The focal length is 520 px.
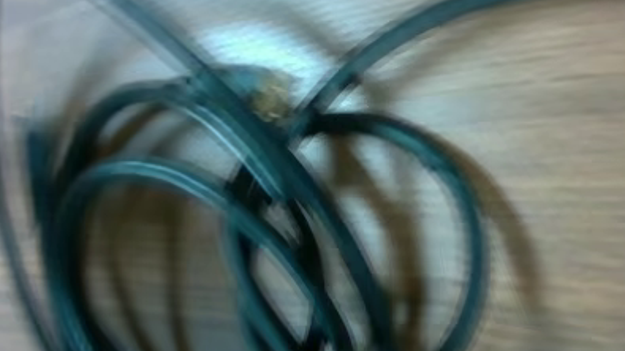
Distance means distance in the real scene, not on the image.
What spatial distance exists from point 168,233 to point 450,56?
103 mm

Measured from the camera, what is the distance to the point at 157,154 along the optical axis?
0.555 ft

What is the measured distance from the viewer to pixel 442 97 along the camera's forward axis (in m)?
0.118

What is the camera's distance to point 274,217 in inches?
5.31

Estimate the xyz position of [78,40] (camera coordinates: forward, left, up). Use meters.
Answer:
(0.187, 0.078, 0.045)

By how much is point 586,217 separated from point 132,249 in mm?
140

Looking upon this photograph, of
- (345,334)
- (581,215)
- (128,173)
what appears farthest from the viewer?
(128,173)

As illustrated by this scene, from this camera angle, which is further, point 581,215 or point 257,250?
point 257,250

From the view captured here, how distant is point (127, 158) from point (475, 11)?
0.111m

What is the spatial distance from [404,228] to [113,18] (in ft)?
0.390

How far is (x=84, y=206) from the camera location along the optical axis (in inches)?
7.30

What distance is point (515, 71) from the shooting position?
0.358ft

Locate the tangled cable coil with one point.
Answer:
[239,157]

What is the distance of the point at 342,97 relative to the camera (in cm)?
13.3

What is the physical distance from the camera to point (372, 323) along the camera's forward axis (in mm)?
119

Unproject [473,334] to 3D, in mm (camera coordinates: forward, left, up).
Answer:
(115, -38, -37)

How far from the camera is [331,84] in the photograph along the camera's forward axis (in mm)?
130

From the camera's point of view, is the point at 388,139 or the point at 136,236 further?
the point at 136,236
